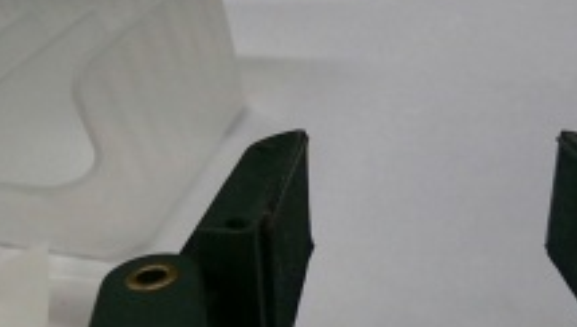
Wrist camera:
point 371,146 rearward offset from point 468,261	6.8 cm.
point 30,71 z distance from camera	31.6 cm.
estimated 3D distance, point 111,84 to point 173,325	18.7 cm.
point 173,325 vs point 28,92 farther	Point 28,92.
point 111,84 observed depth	23.7 cm.
